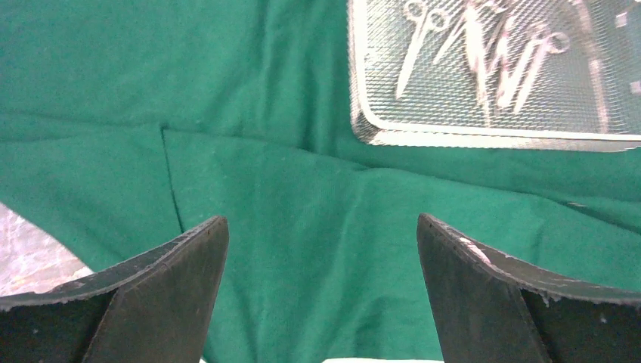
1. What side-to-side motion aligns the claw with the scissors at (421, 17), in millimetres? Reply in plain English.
To be in line with the scissors at (421, 17), the fingertips should slide 122 mm right.
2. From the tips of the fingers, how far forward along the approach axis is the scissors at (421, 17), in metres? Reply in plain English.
Along where the gripper points, the separation between its tips and the scissors at (421, 17) is 0.330 m.
